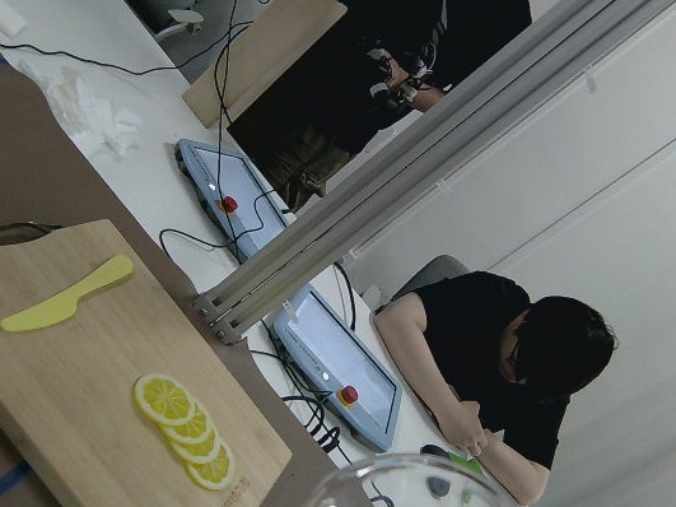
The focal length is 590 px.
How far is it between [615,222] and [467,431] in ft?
4.869

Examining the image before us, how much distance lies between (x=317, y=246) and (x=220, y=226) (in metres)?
0.478

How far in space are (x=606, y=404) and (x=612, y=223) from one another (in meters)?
0.811

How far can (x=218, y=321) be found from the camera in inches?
26.84

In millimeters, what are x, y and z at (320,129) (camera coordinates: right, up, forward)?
(-49, 341, 1618)

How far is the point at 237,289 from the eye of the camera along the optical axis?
2.199 feet

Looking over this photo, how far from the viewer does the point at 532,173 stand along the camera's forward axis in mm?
2401

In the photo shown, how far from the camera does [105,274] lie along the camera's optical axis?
22.82 inches

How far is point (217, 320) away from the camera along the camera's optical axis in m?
0.682

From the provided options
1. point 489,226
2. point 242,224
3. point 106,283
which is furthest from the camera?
point 489,226

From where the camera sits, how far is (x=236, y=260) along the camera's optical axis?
105.2cm

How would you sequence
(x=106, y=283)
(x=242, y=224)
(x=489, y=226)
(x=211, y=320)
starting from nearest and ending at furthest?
(x=106, y=283)
(x=211, y=320)
(x=242, y=224)
(x=489, y=226)

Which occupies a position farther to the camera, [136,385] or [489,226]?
[489,226]

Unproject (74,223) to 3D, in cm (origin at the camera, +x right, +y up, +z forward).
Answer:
(-27.7, 3.1, 62.7)

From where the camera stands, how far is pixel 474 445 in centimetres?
126.3

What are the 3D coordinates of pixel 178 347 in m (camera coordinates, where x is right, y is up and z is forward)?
(-0.163, -0.096, 0.608)

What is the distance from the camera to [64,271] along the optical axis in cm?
54.9

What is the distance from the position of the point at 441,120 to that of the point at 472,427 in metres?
0.874

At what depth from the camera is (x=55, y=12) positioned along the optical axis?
1.103 meters

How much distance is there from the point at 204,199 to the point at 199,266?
0.533ft

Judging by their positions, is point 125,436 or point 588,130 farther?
point 588,130

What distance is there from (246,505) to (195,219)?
591 mm
